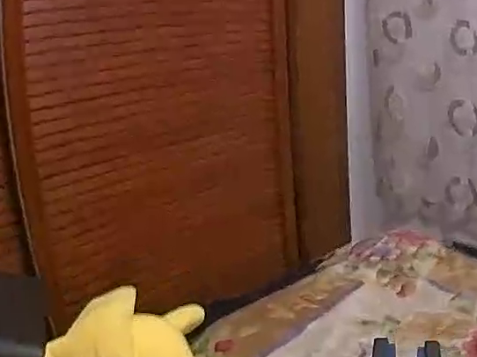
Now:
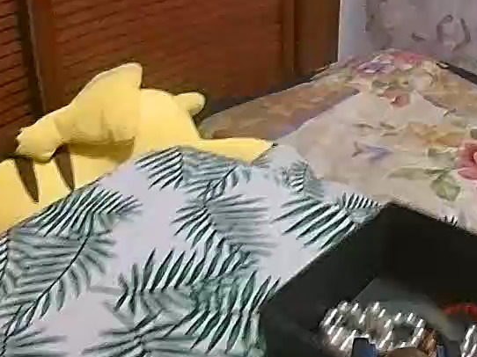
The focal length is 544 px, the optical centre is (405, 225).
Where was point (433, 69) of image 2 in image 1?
[438, 249]
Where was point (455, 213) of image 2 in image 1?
out of view
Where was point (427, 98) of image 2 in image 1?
[432, 282]
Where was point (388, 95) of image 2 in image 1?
[393, 284]
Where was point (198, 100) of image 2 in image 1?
[196, 313]
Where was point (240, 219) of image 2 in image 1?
out of view
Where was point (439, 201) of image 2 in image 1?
out of view
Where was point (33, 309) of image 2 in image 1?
out of view
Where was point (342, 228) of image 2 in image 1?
out of view
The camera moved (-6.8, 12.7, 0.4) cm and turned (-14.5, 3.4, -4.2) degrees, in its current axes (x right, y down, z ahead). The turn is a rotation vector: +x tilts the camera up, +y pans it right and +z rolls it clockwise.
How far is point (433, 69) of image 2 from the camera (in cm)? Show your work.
In image 1: (438, 249)
Lens distortion: too large to triangulate
Estimated depth ≈ 151.2 cm
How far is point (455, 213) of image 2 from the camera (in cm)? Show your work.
In image 1: out of view, so can't triangulate
Estimated depth ≈ 98.4 cm
